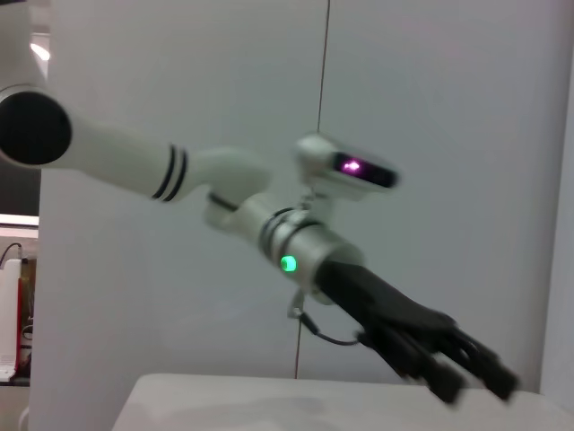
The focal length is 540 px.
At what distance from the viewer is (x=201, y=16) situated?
75.4 centimetres

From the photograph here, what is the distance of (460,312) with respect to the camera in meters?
0.823

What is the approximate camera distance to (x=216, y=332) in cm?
79.8

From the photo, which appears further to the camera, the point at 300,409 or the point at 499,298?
the point at 499,298

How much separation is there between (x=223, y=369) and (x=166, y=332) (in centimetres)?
10.0

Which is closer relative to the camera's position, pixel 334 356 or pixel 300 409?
pixel 300 409

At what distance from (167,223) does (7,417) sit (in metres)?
1.341

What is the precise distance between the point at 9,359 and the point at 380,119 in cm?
151.0

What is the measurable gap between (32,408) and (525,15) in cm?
91.0

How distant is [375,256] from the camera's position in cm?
80.5

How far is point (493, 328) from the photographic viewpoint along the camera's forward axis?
82.8 centimetres

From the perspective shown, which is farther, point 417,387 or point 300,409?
point 417,387

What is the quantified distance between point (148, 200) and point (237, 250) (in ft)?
0.474

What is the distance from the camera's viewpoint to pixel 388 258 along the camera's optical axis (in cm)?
80.7

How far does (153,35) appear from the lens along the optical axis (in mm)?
752

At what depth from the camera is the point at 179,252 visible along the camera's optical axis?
0.783 meters

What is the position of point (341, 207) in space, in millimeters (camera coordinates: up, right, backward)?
(14, 71, -794)

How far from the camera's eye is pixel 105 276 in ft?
2.554

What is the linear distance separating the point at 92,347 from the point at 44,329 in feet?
0.235

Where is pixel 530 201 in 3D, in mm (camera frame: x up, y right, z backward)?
(24, 353, -815)

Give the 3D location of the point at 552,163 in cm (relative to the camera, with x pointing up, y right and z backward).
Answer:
(7.9, 38.4, -81.3)
